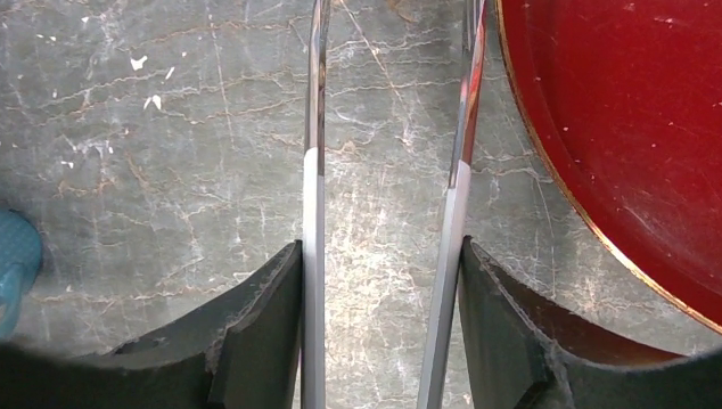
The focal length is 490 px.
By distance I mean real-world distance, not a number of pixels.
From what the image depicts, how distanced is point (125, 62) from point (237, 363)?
0.254 meters

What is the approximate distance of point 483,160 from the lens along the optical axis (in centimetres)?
21.4

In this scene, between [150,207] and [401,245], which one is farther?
[150,207]

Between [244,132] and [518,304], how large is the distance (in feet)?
0.636

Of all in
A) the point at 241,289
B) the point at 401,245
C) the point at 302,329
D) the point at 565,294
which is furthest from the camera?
the point at 401,245

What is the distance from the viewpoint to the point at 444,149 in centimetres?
22.0

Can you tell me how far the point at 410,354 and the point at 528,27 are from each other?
155 mm

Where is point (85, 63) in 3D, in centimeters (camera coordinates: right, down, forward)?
(-15.8, -8.2, 29.0)

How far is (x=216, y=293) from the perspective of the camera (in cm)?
26.8

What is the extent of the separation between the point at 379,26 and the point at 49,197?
0.226m

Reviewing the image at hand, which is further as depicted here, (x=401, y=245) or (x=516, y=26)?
(x=401, y=245)

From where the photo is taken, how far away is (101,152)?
290 millimetres

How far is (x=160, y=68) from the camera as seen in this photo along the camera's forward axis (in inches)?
10.72

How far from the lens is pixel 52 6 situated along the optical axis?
29.7cm

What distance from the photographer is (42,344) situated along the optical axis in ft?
1.035

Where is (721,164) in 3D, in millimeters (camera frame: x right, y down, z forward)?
(138, -15, 180)

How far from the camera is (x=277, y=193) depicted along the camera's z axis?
0.252 meters

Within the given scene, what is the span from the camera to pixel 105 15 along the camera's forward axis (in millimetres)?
283

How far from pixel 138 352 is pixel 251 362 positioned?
20mm

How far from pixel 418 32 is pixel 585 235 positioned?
4.55 inches

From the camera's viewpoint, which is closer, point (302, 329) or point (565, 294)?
point (302, 329)

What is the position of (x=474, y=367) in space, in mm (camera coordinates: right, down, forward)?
(27, 39, 117)

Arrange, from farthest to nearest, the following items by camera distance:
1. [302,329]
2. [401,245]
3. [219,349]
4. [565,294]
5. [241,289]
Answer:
[401,245] → [565,294] → [302,329] → [241,289] → [219,349]
